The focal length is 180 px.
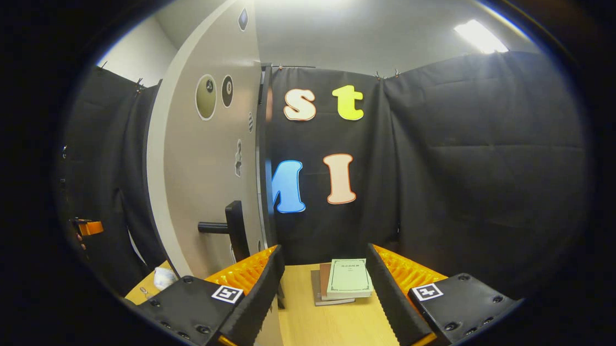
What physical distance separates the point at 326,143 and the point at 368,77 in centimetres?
70.5

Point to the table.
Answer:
(327,330)

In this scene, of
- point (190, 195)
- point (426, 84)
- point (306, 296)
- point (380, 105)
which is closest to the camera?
point (190, 195)

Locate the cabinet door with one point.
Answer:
[211,181]

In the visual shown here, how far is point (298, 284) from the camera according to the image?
66.9cm

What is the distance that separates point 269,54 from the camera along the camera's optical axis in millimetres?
986

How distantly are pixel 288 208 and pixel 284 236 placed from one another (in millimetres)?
188

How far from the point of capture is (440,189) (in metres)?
0.67

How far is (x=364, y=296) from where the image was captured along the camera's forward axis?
46.8 cm

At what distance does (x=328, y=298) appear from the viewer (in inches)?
19.73

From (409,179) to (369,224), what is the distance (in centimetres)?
38.5

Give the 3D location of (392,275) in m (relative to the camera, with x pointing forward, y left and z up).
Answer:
(0.085, -0.052, -0.075)

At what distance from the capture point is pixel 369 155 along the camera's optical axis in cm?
102.4

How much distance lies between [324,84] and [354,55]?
0.43 m

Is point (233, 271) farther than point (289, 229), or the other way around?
point (289, 229)

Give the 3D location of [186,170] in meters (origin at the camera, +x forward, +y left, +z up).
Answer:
(0.125, 0.105, 0.002)

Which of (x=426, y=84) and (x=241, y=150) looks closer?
(x=241, y=150)

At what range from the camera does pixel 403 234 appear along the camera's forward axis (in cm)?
82.3

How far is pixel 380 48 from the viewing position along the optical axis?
0.89 m
